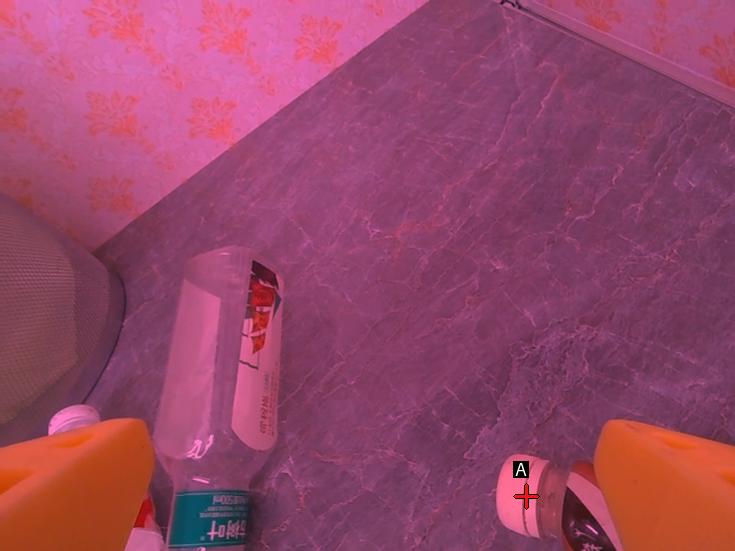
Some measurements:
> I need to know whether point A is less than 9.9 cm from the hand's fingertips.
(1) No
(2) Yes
1
